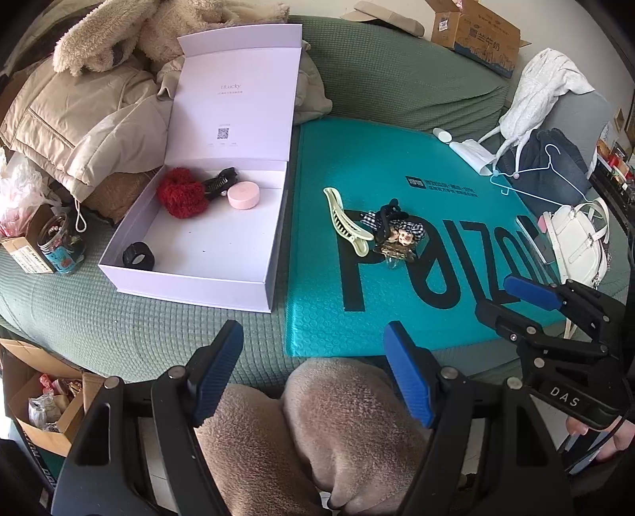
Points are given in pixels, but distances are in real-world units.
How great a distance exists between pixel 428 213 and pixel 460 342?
0.782ft

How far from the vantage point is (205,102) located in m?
0.33

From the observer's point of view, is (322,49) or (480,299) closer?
(480,299)

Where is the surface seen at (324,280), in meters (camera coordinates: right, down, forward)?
(0.012, 0.030, 0.299)

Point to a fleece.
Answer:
(99,39)

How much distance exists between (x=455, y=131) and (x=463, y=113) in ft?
0.27

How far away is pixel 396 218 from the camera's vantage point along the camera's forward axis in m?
0.35

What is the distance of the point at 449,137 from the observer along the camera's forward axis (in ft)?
1.97

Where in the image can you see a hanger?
(535, 174)

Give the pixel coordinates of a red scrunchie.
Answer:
[181,197]

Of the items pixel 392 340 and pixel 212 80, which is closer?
pixel 392 340

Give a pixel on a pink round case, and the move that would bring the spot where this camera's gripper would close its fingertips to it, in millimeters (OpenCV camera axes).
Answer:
[243,195], offset (-108, -129, 226)

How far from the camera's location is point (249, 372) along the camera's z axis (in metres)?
0.25

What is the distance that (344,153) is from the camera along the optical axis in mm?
500

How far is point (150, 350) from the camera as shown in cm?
23.5

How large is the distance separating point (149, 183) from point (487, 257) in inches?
22.96

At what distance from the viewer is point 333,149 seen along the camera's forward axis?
508 millimetres

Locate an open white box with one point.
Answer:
[222,273]

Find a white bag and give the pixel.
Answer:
(579, 237)

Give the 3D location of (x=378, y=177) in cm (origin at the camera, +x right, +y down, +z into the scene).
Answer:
(12.8, -15.6, 45.6)

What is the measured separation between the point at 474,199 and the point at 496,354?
0.34 metres

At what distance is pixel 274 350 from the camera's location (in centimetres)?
25.3

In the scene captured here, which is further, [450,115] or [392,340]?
[450,115]
